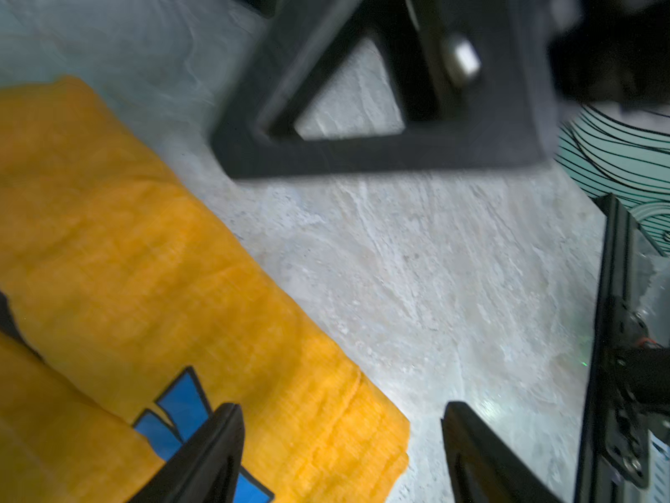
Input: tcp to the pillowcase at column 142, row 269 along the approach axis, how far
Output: Approx. 5.9 cm.
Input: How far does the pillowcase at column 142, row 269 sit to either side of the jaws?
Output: That's 10.0 cm left.
